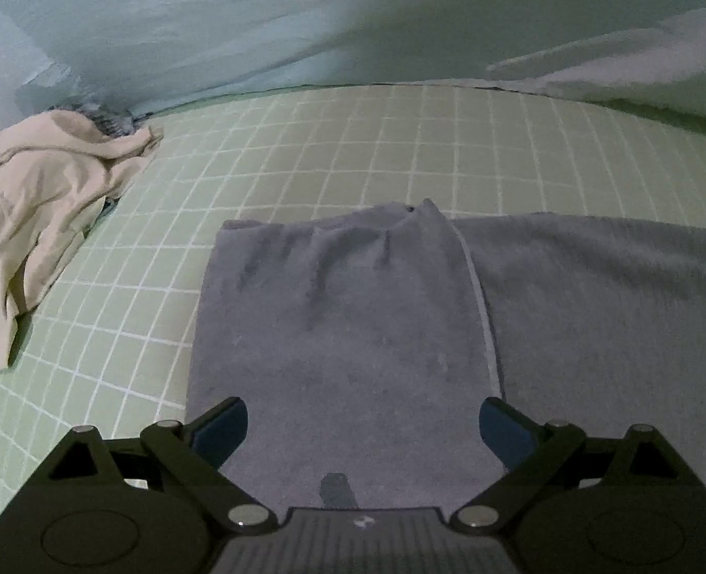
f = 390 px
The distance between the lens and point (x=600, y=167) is 303 millimetres.
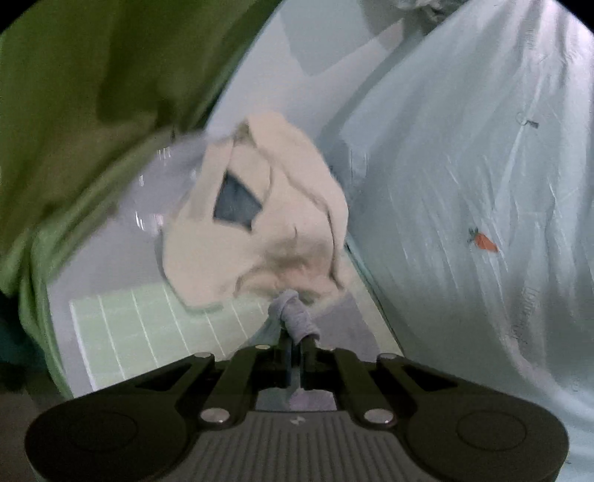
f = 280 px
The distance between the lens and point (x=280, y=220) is 401 millimetres.
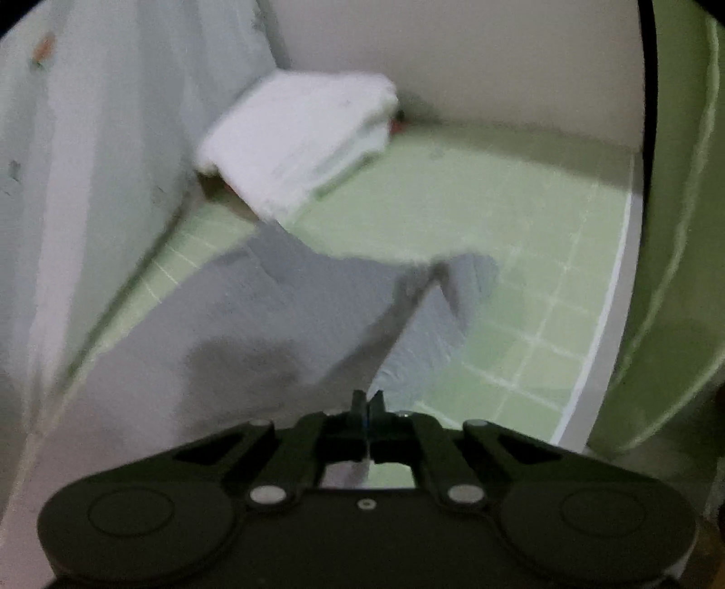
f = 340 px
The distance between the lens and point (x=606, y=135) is 310 millimetres.
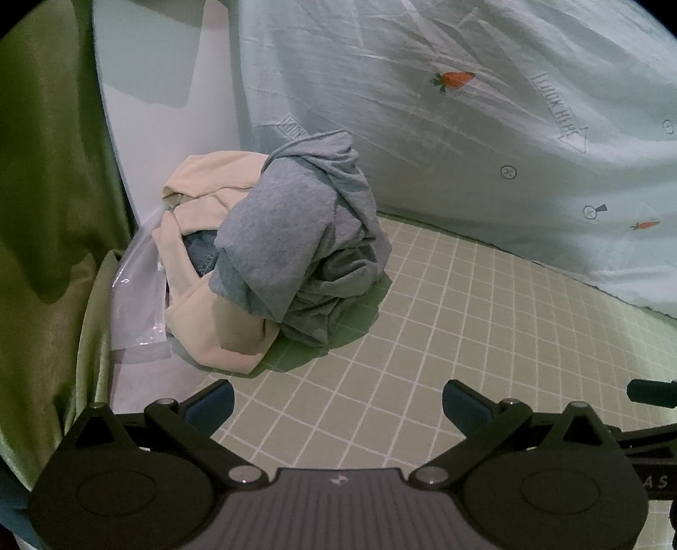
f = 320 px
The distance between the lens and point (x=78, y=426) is 64 millimetres.
